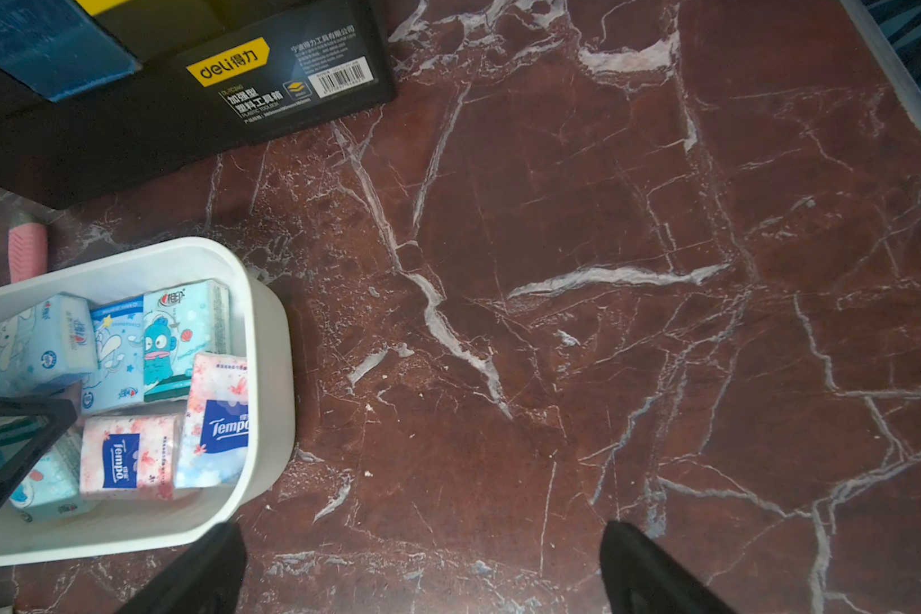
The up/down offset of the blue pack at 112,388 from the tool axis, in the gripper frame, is 0.07 m down.
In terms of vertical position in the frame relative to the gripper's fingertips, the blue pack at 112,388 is further up.
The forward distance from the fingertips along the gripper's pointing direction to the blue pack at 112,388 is 0.16 m.
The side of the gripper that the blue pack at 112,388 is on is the left.
